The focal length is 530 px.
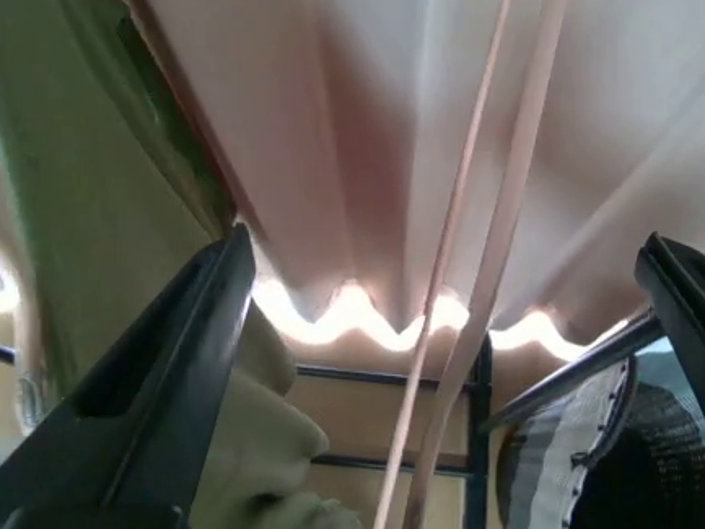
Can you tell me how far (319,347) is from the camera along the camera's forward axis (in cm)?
103.0

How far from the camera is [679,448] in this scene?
0.889 metres

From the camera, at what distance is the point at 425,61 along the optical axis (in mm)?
504

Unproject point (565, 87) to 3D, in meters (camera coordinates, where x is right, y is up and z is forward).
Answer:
(0.208, 0.173, 0.503)

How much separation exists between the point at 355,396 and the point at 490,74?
2.212 ft

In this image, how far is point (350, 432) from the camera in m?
0.977

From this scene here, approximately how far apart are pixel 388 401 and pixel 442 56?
67.5 centimetres

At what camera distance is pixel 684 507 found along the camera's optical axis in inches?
35.11

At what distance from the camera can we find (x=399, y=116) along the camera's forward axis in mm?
586

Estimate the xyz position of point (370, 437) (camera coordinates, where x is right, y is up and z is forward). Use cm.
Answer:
(3.5, -31.6, 97.5)

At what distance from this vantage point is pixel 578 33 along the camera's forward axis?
1.444 ft

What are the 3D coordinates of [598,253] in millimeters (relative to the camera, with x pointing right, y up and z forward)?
(375, 18, 779)

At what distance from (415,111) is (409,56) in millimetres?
76

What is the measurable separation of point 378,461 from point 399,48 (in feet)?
2.390

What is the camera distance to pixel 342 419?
98.5cm

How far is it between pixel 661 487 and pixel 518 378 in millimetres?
330

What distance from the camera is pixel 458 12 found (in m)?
0.446
